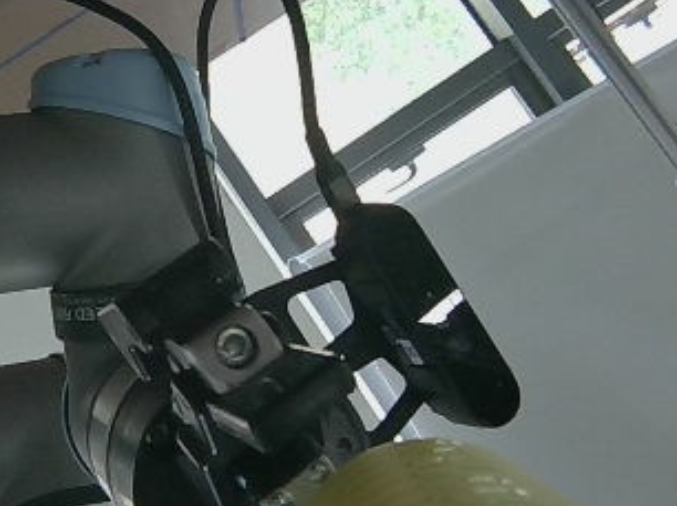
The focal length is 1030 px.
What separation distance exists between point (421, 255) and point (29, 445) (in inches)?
14.85

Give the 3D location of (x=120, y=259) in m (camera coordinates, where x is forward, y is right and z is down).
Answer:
(0.448, -0.096, 0.003)

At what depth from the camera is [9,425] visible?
63.8 cm

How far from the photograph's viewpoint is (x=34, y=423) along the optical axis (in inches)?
25.48

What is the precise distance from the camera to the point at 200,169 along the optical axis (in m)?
0.47

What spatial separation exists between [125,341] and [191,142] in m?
0.15

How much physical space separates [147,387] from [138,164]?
99 millimetres

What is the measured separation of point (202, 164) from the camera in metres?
0.47

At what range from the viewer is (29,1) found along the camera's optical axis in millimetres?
880

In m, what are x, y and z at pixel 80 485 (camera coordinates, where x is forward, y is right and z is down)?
(0.659, -0.167, 0.152)

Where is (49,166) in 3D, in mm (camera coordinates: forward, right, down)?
(427, -122, -37)

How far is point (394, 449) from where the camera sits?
204mm

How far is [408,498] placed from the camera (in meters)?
0.18

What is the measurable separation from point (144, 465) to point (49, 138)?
0.15m

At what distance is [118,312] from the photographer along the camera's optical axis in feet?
1.11

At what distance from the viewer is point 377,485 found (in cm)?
18.9

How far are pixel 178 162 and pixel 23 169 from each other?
0.241ft
